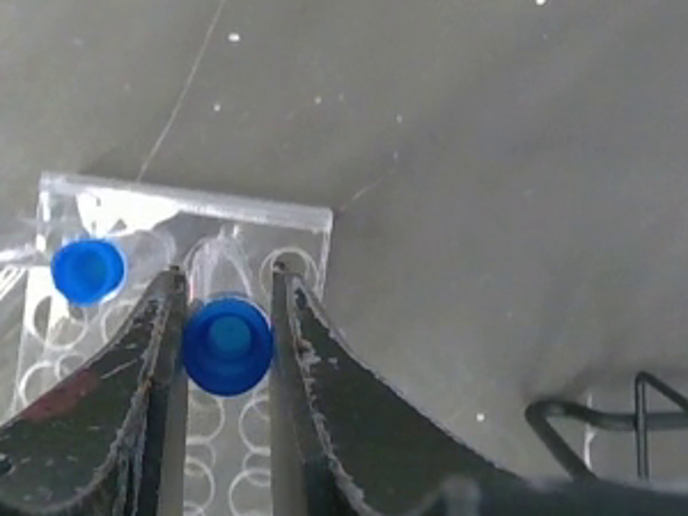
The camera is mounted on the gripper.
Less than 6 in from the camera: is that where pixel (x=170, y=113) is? no
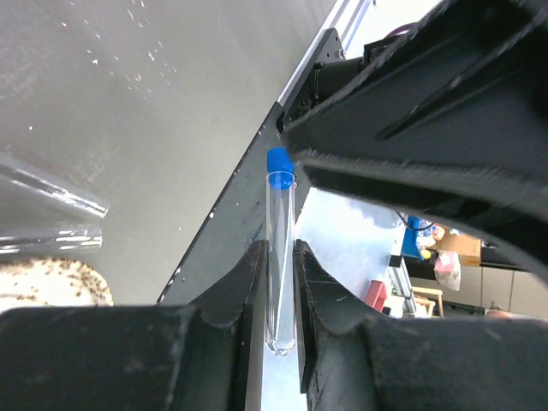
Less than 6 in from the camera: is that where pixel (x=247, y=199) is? no
